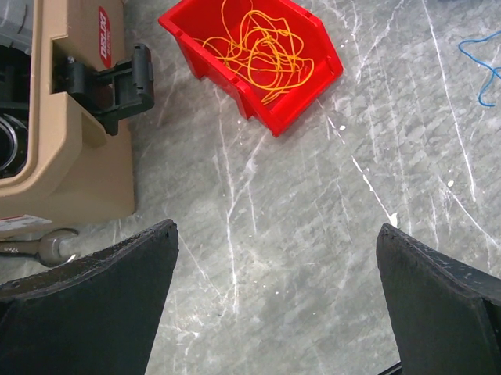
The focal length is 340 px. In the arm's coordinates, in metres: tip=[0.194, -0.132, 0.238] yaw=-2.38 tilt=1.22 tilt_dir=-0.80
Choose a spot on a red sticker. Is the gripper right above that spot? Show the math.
Red sticker: at (104, 21)
Spot straight below the gripper: (286, 274)
Error right in the picture ≈ -0.213 m
Error up in the picture ≈ 0.274 m
Picture right, in the arm's axes = (cos(yaw), sin(yaw)) = (cos(-2.38), sin(-2.38)) = (-0.724, -0.690)
Picture up, in the arm's axes = (-sin(yaw), cos(yaw)) = (0.690, -0.724)
Move = error right · picture right + error up · picture up = -0.213 · (-0.724, -0.690) + 0.274 · (0.690, -0.724) = (0.343, -0.051) m
Goal = tip + move = (0.194, -0.132) + (0.343, -0.051) = (0.537, -0.183) m
Distance to move = √(0.343² + (-0.051)²) = 0.347 m
Lined up (within 0.02 m)? 0.347 ≥ 0.02, so no
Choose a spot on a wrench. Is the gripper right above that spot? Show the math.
Wrench: at (41, 248)
Spot straight below the gripper: (286, 274)
Error right in the picture ≈ -0.276 m
Error up in the picture ≈ 0.025 m
Picture right, in the arm's axes = (cos(yaw), sin(yaw)) = (cos(-2.38), sin(-2.38)) = (-0.724, -0.690)
Picture up, in the arm's axes = (-sin(yaw), cos(yaw)) = (0.690, -0.724)
Move = error right · picture right + error up · picture up = -0.276 · (-0.724, -0.690) + 0.025 · (0.690, -0.724) = (0.217, 0.172) m
Goal = tip + move = (0.194, -0.132) + (0.217, 0.172) = (0.411, 0.040) m
Distance to move = √(0.217² + 0.172²) = 0.277 m
Lined up (within 0.02 m)? 0.277 ≥ 0.02, so no
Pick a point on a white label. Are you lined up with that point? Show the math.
White label: at (7, 224)
Spot straight below the gripper: (286, 274)
Error right in the picture ≈ -0.272 m
Error up in the picture ≈ 0.038 m
Picture right, in the arm's axes = (cos(yaw), sin(yaw)) = (cos(-2.38), sin(-2.38)) = (-0.724, -0.690)
Picture up, in the arm's axes = (-sin(yaw), cos(yaw)) = (0.690, -0.724)
Move = error right · picture right + error up · picture up = -0.272 · (-0.724, -0.690) + 0.038 · (0.690, -0.724) = (0.223, 0.160) m
Goal = tip + move = (0.194, -0.132) + (0.223, 0.160) = (0.417, 0.028) m
Distance to move = √(0.223² + 0.160²) = 0.274 m
Lined up (within 0.02 m)? 0.274 ≥ 0.02, so no
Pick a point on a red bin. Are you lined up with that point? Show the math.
Red bin: at (191, 21)
Spot straight below the gripper: (286, 274)
Error right in the picture ≈ -0.117 m
Error up in the picture ≈ 0.286 m
Picture right, in the arm's axes = (cos(yaw), sin(yaw)) = (cos(-2.38), sin(-2.38)) = (-0.724, -0.690)
Picture up, in the arm's axes = (-sin(yaw), cos(yaw)) = (0.690, -0.724)
Move = error right · picture right + error up · picture up = -0.117 · (-0.724, -0.690) + 0.286 · (0.690, -0.724) = (0.282, -0.126) m
Goal = tip + move = (0.194, -0.132) + (0.282, -0.126) = (0.476, -0.258) m
Distance to move = √(0.282² + (-0.126)²) = 0.309 m
Lined up (within 0.02 m)? 0.309 ≥ 0.02, so no
